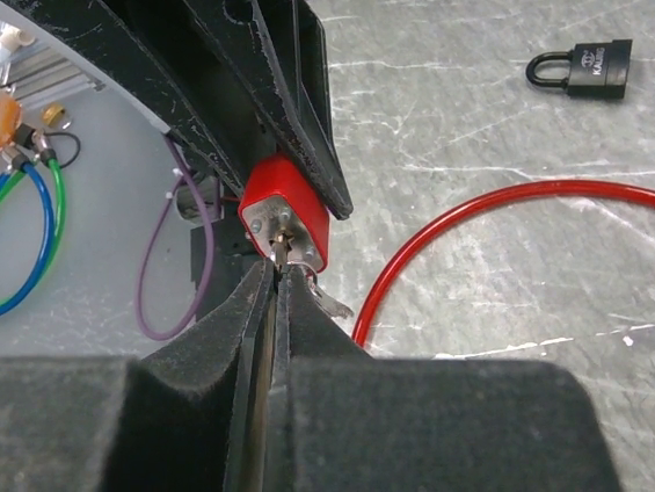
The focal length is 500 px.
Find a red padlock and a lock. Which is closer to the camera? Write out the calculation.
Red padlock: pixel (282, 210), depth ≈ 15.2 cm
Lock: pixel (596, 79), depth ≈ 45.9 cm
Compare the depths: 15.2 < 45.9
Closer: red padlock
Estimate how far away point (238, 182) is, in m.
0.18
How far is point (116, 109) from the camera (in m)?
0.74
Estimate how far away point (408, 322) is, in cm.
45.0
